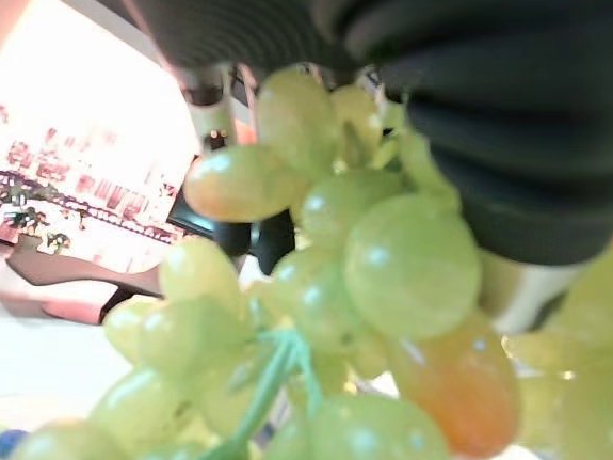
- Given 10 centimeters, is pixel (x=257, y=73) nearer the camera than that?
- yes
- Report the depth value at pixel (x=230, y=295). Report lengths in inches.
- 3.2 inches
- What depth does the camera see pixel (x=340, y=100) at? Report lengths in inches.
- 3.1 inches
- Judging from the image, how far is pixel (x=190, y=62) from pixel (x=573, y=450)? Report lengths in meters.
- 0.118 meters
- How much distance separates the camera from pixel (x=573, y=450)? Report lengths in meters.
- 0.072 meters
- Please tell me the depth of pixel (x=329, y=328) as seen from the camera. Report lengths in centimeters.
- 6.3 centimeters
